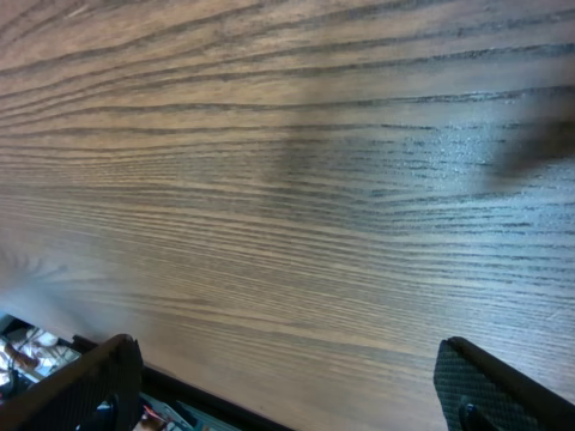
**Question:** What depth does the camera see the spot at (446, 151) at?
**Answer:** 0.100 meters

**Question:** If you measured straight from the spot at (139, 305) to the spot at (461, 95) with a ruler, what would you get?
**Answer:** 0.301 meters

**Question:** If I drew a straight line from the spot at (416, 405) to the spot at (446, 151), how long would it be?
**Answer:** 0.164 meters

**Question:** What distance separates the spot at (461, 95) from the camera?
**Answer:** 0.089 meters

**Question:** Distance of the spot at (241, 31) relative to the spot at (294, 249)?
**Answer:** 0.087 meters

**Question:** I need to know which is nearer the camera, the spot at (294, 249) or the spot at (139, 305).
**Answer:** the spot at (294, 249)

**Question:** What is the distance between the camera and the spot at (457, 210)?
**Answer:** 0.111 meters

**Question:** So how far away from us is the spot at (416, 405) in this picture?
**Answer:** 0.209 meters

